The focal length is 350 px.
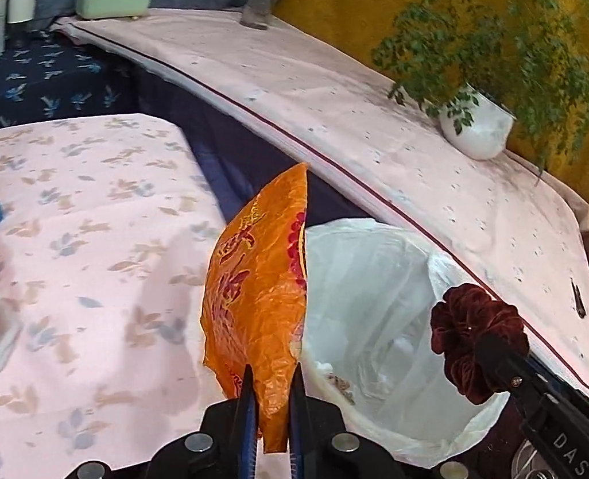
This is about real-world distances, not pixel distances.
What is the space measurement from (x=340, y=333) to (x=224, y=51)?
603mm

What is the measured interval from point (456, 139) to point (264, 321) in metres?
0.723

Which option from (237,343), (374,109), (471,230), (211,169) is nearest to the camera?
(237,343)

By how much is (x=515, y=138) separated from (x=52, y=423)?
1098 millimetres

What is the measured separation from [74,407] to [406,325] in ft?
1.247

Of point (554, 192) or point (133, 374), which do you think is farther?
point (554, 192)

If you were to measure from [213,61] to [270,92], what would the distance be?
0.449ft

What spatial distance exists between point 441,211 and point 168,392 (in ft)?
1.259

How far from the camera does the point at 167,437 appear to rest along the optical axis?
0.180 metres

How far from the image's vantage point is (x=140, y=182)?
33.2 centimetres

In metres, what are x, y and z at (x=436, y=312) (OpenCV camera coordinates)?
(0.094, 0.046, 0.217)

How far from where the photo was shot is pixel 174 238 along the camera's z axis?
0.971 ft

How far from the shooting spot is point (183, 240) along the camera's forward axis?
0.297 meters

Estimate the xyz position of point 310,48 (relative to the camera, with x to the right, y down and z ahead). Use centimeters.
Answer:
(5.4, -57.3, 94.8)

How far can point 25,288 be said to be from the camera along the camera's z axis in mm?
211

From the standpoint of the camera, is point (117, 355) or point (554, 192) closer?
point (117, 355)

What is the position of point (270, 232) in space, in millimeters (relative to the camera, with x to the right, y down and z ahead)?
(-10, -3, 139)

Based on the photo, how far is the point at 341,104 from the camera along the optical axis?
2.012 ft

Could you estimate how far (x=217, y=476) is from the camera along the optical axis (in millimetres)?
65

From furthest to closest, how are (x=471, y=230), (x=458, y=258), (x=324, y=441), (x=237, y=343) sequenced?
(x=471, y=230) > (x=458, y=258) > (x=237, y=343) > (x=324, y=441)

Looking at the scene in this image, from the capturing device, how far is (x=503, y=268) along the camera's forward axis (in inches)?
15.56

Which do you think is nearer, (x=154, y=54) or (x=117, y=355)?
(x=117, y=355)

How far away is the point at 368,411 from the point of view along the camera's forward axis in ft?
1.523
